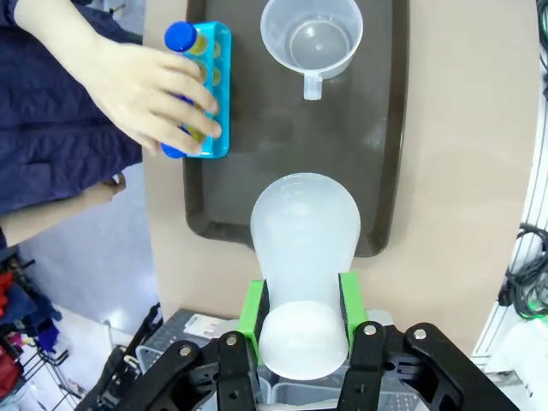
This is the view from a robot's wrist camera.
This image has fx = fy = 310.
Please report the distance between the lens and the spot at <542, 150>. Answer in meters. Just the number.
0.439
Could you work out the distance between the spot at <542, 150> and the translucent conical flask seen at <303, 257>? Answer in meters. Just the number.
0.599
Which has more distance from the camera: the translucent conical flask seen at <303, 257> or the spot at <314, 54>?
spot at <314, 54>
